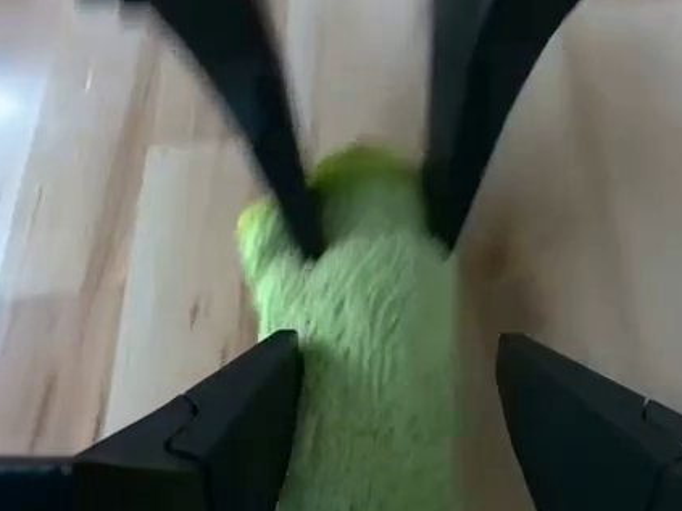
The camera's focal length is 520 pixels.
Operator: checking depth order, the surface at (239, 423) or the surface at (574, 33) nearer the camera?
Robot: the surface at (239, 423)
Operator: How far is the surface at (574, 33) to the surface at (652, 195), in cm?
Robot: 5.7 cm
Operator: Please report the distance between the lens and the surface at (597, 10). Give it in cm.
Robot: 15.8 cm
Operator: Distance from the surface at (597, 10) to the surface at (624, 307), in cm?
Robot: 9.4 cm
